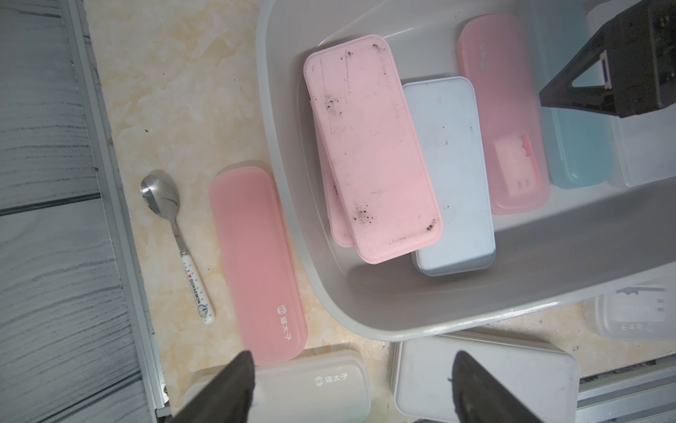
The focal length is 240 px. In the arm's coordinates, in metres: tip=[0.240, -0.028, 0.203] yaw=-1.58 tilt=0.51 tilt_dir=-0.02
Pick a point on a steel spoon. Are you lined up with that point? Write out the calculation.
Steel spoon: at (175, 234)
Going straight down, the gripper lands at: (343, 272)
Gap right in the image ≈ -0.204 m
Gap up in the image ≈ 0.045 m
Image right, in the arm's axes = (cos(yaw), sin(yaw)) = (cos(-1.58), sin(-1.58)) = (-0.009, -1.000)
Image up, in the arm's axes = (-sin(yaw), cos(yaw)) = (1.000, -0.009)
Move = gap right * image right + gap up * image up = -0.204 * (-0.009, -1.000) + 0.045 * (1.000, -0.009) = (0.047, 0.204) m
New position = tip + move = (0.240, -0.028) + (0.047, 0.204) = (0.287, 0.176) m
Distance to move = sqrt(0.047^2 + 0.204^2) = 0.209 m
Lined up (within 0.02 m)? 0.209 >= 0.02, so no
